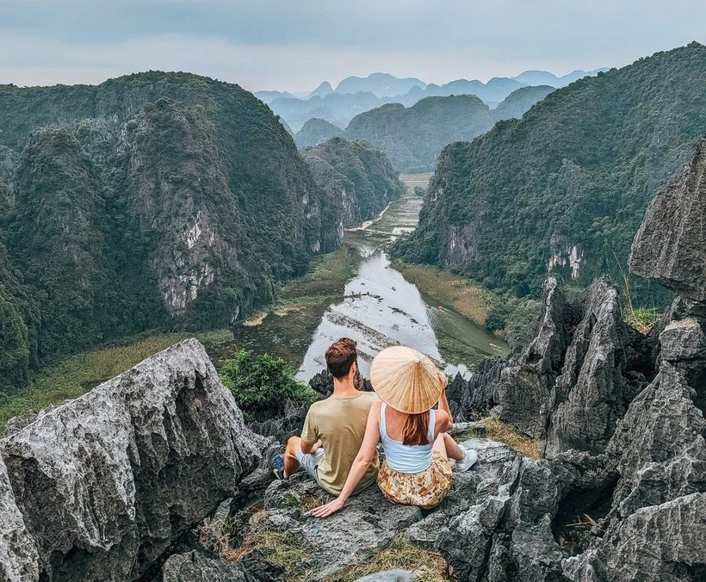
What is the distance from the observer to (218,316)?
3994cm

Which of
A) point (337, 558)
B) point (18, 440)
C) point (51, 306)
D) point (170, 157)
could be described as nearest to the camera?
point (18, 440)

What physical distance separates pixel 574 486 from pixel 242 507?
336cm

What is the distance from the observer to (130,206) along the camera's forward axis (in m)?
42.1

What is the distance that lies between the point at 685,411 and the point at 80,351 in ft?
115

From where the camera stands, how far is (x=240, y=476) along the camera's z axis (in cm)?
520

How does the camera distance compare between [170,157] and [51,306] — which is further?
[170,157]

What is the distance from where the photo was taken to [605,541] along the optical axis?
3947 mm

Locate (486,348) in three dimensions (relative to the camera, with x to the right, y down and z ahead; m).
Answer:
(7.69, 3.29, 32.53)

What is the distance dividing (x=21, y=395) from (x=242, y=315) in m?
16.4

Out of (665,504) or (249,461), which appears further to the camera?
(249,461)

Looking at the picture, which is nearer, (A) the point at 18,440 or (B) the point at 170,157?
(A) the point at 18,440

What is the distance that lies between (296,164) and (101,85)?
945 inches

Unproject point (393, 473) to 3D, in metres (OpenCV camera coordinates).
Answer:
(0.35, 1.57, 4.90)

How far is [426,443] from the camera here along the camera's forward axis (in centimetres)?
466

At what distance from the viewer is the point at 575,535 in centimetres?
466

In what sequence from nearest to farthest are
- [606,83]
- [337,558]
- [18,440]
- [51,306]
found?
[18,440], [337,558], [51,306], [606,83]

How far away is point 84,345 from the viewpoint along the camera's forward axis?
3456 cm

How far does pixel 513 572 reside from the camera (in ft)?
13.7

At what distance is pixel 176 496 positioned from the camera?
15.6ft

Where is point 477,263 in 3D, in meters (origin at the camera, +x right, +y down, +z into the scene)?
(11.49, -2.59, 52.34)

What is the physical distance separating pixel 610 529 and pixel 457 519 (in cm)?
112

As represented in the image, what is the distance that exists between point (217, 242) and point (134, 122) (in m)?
12.2
